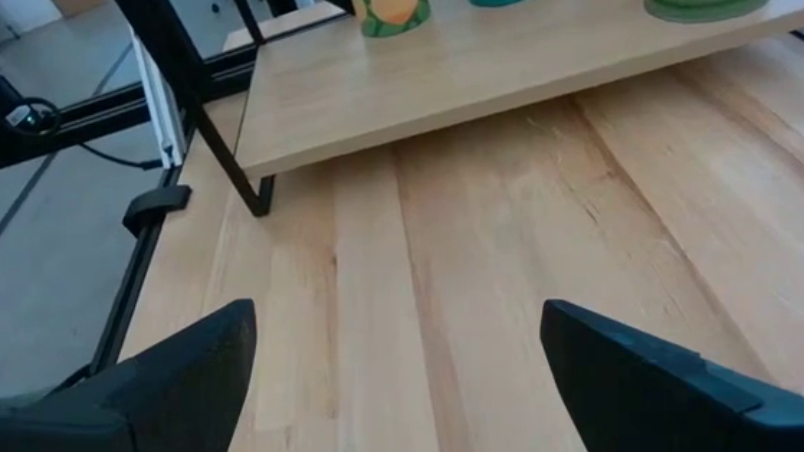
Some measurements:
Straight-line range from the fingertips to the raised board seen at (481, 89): 23.8 centimetres.
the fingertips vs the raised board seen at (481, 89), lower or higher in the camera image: Lower.
